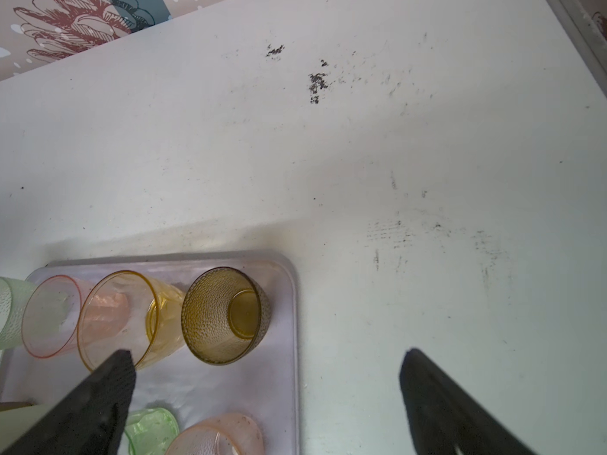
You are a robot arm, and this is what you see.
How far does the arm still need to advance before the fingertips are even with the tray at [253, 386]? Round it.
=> The tray at [253, 386] is 12 cm ahead.
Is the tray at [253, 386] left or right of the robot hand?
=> left
